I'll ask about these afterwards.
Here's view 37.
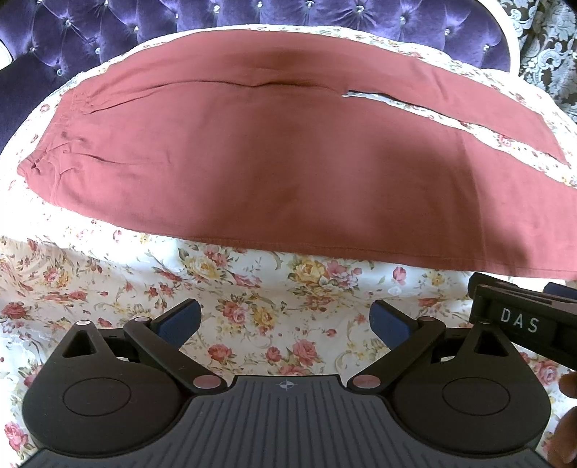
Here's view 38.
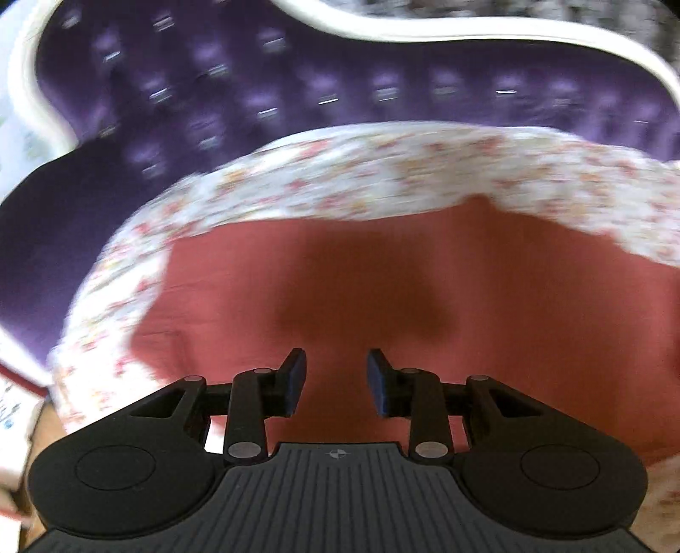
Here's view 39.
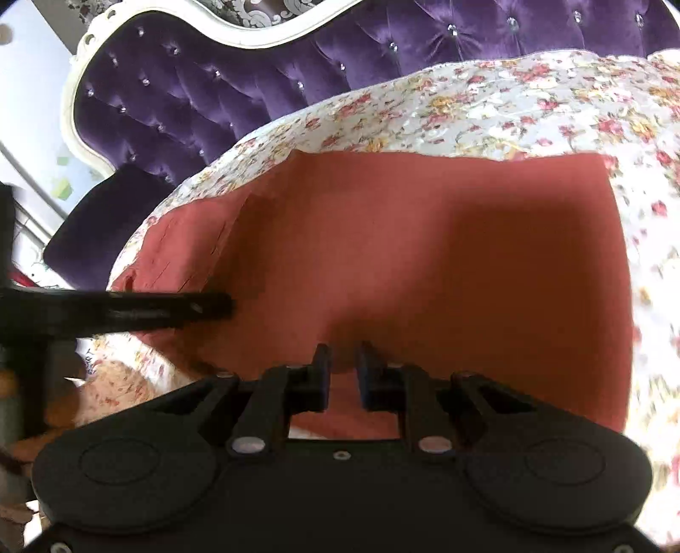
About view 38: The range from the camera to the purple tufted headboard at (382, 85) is forty-two centimetres.
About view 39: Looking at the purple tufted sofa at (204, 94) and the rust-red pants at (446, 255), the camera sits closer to the rust-red pants.
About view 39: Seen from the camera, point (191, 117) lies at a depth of fifty-nine centimetres.
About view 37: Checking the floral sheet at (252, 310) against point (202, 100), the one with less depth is the floral sheet at (252, 310).
